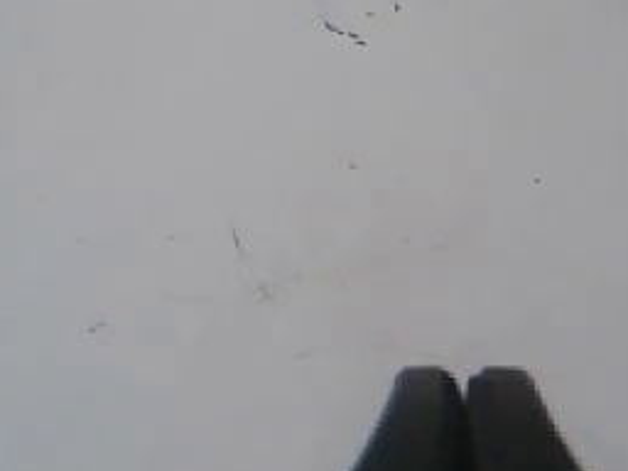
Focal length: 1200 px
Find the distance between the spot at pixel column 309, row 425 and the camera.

~22.4 cm

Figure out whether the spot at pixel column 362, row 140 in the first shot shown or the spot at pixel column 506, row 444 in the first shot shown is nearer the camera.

the spot at pixel column 506, row 444 in the first shot shown

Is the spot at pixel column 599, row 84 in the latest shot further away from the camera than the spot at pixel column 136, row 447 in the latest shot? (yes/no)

yes

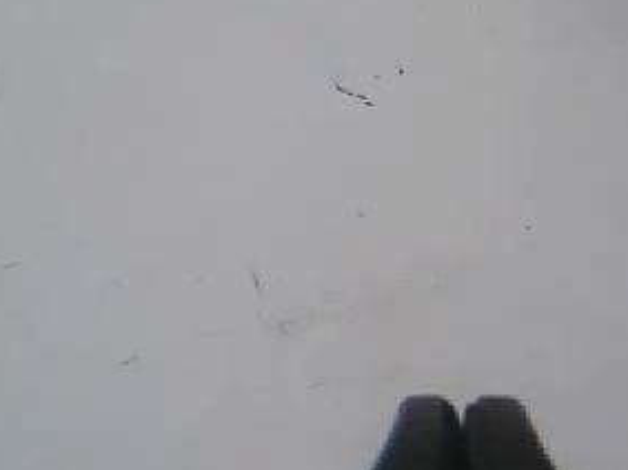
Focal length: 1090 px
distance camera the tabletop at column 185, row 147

~28.2 cm

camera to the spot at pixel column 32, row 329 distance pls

~24.9 cm

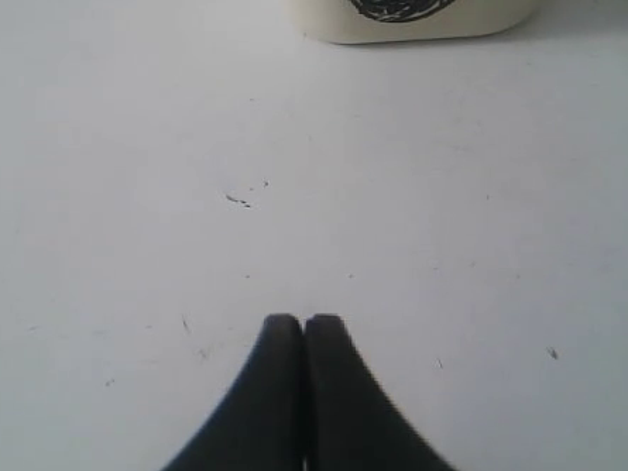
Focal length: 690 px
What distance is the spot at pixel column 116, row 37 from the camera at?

~38.3 cm

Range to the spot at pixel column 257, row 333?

~25.2 cm

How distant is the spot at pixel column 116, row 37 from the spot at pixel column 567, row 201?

~25.5 cm

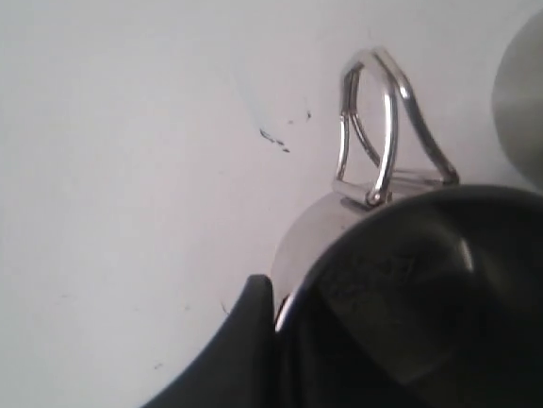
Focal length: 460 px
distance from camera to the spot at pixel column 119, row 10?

~17.8 cm

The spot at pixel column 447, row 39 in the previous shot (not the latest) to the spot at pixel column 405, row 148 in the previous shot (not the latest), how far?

~8.8 cm

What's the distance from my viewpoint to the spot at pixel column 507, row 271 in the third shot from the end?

~24.7 cm

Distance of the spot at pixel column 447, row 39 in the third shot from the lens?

~36.7 cm

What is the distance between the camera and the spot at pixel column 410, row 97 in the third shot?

~34.0 cm

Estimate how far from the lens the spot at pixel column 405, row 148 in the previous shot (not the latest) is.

~31.5 cm

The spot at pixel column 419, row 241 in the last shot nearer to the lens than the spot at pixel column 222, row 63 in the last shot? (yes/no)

yes

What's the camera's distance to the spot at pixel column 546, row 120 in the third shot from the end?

~27.7 cm

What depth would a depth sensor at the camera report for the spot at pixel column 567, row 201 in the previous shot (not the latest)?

~29.0 cm

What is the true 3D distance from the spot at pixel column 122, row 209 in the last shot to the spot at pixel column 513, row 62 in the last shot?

~16.3 cm

